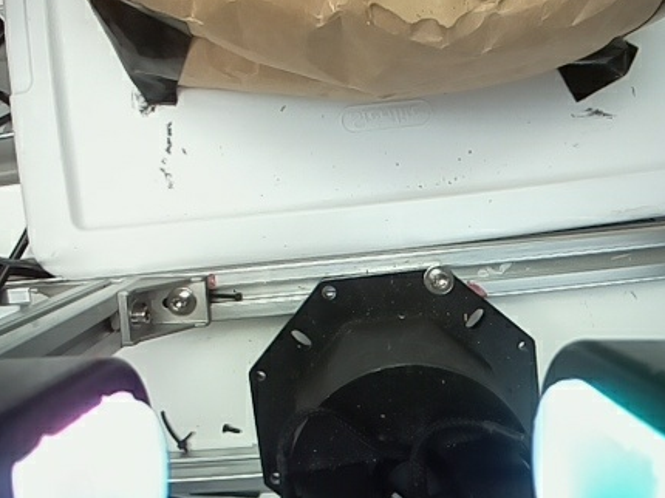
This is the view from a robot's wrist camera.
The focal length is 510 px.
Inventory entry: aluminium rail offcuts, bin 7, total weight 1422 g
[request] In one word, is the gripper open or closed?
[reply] Open
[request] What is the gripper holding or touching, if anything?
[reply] Nothing that can be seen
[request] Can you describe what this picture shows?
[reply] A black eight-sided plate is bolted to a metal rail beside a white plastic surface with brown paper on it, with two glowing gripper fingers at the bottom corners.
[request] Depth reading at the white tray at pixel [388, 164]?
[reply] About 11.0 inches.
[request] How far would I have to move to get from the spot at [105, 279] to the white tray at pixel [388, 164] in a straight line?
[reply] About 6.5 inches.
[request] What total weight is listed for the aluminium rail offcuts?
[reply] The listed total weight is 1422 g.
